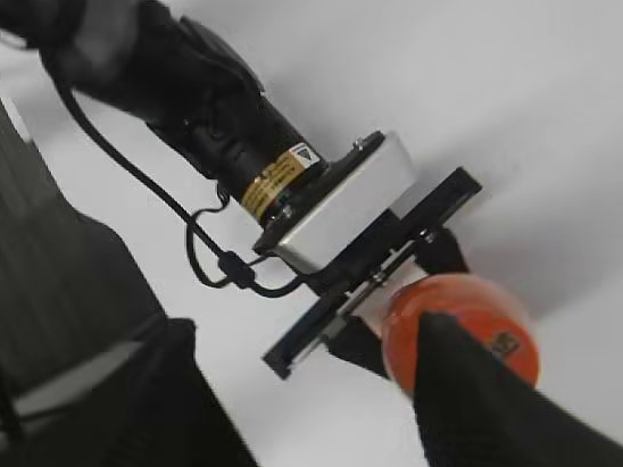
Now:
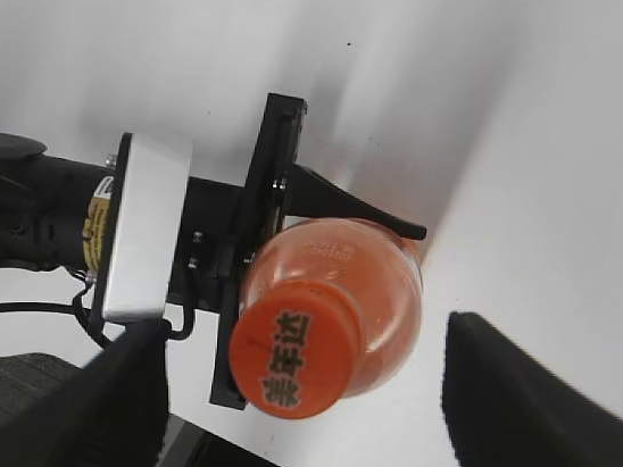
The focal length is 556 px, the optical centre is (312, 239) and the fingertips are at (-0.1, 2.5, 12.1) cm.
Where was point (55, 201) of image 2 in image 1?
[258, 136]
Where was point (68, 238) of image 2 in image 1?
[247, 166]
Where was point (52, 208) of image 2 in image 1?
[254, 140]
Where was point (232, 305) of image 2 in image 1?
[332, 298]
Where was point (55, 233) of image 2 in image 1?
[240, 157]
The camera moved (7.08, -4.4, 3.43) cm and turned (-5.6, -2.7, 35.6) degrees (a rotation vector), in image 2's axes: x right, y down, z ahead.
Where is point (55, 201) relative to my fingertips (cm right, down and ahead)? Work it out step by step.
Same point in image 1: (258, 136)
Lens distortion: small
Without the rotation = (258, 136) rotated by (5.6, 2.7, -35.6) degrees = (215, 127)
Shift in x = 215 - 55 = 160 px
Pixels from centre = 215 - 312 = -97 px
Depth = (focal length * move right - pixels from centre * move ahead) / shift = (556 * 7.08 - (-97) * 3.43) / 160 = (3936.48 - (-332.71)) / 160 = 4269.19 / 160 = 26.7 cm
Right of the camera = (x - centre x) * depth / focal length = (55 - 312) * 26.7 / 556 = -12.3 cm
Down from the camera = (y - centre y) * depth / focal length = (201 - 239) * 26.7 / 556 = -1.8 cm
Offset = (right, down, depth) - fingertips = (-12.3, -1.8, 26.7) - (-0.1, 2.5, 12.1) = (-12.2, -4.3, 14.6) cm
Between the fingers? no
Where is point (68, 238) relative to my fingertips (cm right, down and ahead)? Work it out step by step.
Same point in image 1: (247, 166)
Lens distortion: small
Without the rotation = (247, 166) rotated by (5.6, 2.7, -35.6) degrees = (224, 158)
Shift in x = 224 - 68 = 156 px
Pixels from centre = 224 - 312 = -88 px
Depth = (focal length * move right - pixels from centre * move ahead) / shift = (556 * 7.08 - (-88) * 3.43) / 156 = (3936.48 - (-301.84)) / 156 = 4238.32 / 156 = 27.2 cm
Right of the camera = (x - centre x) * depth / focal length = (68 - 312) * 27.2 / 556 = -11.9 cm
Down from the camera = (y - centre y) * depth / focal length = (238 - 239) * 27.2 / 556 = 0.0 cm
Offset = (right, down, depth) - fingertips = (-11.9, 0.0, 27.2) - (-0.1, 2.5, 12.1) = (-11.8, -2.5, 15.1) cm
Between the fingers? no
